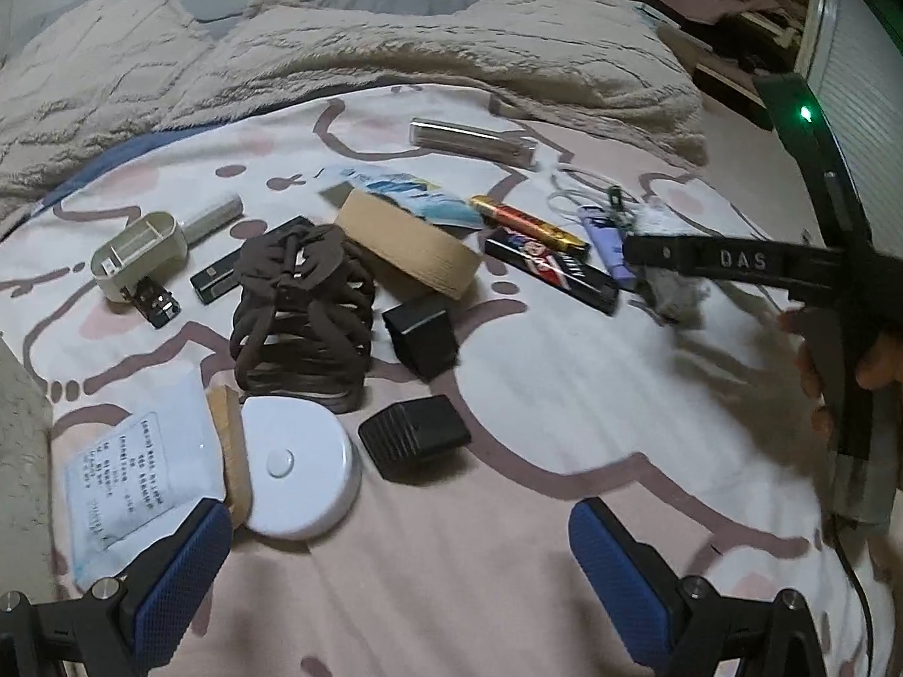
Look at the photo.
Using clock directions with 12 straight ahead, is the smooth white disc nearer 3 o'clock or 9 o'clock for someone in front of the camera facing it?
3 o'clock.
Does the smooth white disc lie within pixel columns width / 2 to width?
No.
